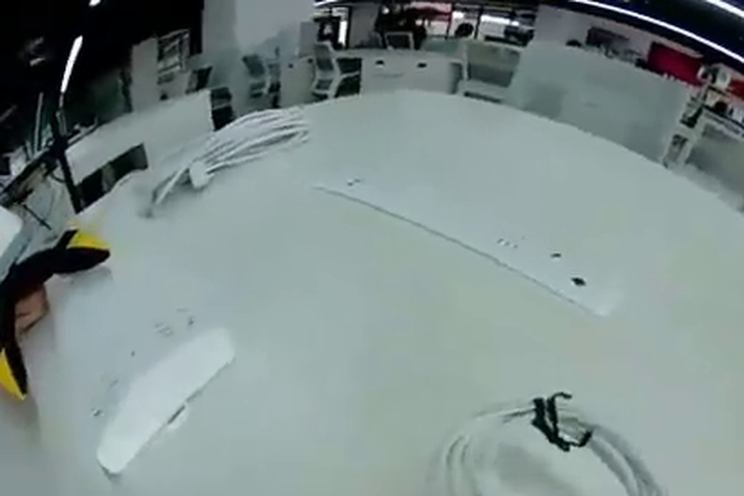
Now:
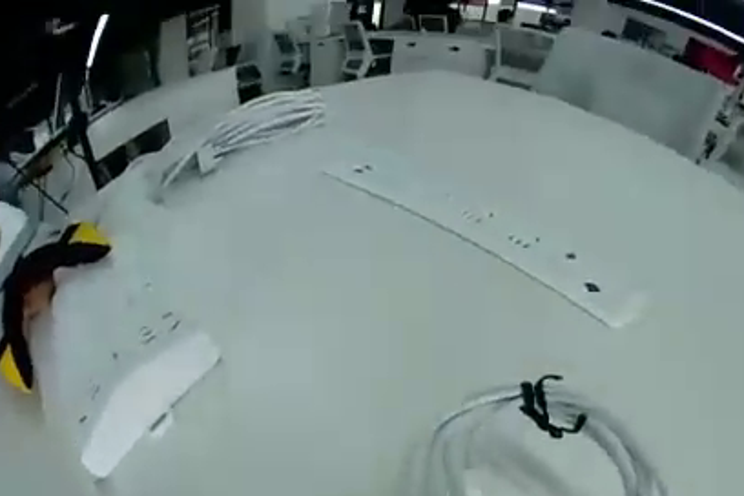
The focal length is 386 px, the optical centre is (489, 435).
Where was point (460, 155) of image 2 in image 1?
[445, 168]
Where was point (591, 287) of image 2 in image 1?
[578, 281]
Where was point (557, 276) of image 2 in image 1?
[544, 273]
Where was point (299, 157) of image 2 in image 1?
[291, 172]
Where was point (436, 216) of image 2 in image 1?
[428, 223]
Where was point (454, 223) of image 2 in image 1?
[446, 229]
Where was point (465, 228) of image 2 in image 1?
[456, 234]
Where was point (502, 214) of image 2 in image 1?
[489, 220]
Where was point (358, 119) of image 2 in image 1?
[343, 135]
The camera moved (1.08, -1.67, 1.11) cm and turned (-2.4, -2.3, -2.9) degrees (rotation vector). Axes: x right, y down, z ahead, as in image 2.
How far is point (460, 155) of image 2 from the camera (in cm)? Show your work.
Match in image 1: (445, 168)
Lens distortion: too large to triangulate
Depth by eye ≈ 32.0 cm
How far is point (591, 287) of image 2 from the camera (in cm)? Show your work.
Match in image 1: (578, 281)
Lens distortion: too large to triangulate
Depth by eye ≈ 23.7 cm
